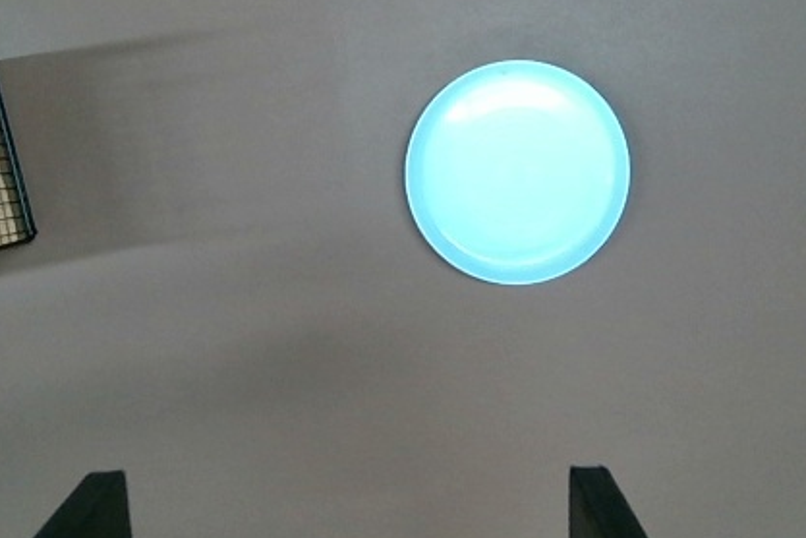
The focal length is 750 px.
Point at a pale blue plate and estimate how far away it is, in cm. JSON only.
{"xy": [517, 153], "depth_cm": 62.9}
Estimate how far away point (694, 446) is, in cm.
65.2
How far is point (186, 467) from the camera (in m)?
0.664
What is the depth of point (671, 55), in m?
0.619
